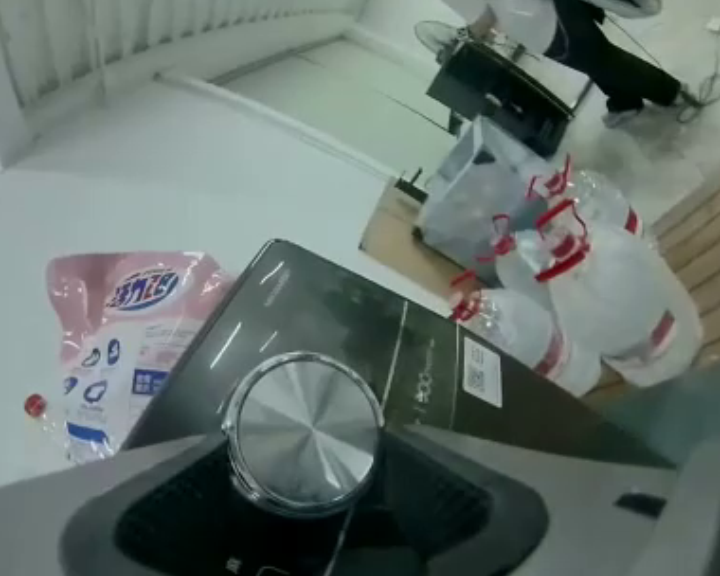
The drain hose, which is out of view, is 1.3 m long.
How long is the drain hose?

The drain hose is 1.3 m long.

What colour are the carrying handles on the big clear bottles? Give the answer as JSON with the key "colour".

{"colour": "red"}

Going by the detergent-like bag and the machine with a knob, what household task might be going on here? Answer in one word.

Laundry

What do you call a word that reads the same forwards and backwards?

A palindrome

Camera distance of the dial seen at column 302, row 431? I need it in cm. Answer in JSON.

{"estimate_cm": 8.8}

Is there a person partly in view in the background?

Yes, there is.

